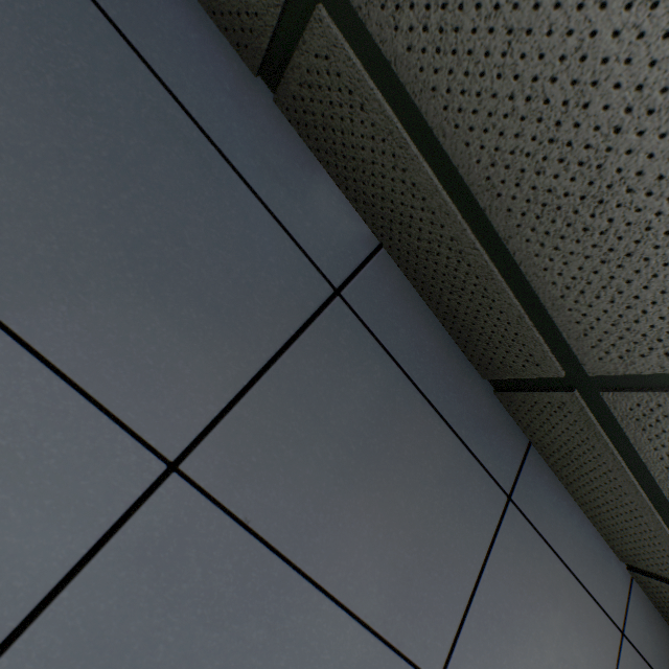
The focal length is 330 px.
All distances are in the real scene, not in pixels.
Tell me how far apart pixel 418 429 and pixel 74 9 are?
1.11m

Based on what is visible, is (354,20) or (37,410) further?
(354,20)

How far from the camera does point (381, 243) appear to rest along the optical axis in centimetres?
89

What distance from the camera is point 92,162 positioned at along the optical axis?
1.90ft

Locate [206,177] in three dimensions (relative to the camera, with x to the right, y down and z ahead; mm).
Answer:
(-259, -319, 678)

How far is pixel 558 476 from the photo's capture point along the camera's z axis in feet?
3.73

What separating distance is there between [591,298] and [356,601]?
0.79m

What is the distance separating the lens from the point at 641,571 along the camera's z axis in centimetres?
126

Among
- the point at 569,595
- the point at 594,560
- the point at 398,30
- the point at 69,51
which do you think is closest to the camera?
the point at 398,30

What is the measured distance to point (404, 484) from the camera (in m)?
0.82

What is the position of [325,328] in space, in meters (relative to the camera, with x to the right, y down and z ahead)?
(-0.02, -0.01, 0.77)

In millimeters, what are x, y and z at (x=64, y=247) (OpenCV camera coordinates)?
(-437, -141, 541)

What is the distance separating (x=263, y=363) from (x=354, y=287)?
0.98 feet

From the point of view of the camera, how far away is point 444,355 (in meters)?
0.95

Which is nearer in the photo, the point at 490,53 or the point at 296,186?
the point at 490,53

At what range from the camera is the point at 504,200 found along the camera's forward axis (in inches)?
24.8

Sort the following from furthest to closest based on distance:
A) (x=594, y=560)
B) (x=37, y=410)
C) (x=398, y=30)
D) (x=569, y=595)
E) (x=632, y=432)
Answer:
(x=594, y=560) > (x=569, y=595) > (x=632, y=432) > (x=398, y=30) > (x=37, y=410)

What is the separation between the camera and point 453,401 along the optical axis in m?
0.94

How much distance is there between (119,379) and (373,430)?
1.74ft

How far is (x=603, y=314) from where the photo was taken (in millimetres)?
666

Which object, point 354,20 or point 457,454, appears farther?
point 457,454

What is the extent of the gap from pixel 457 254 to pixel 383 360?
12.0 inches

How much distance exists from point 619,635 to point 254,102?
2.05 m
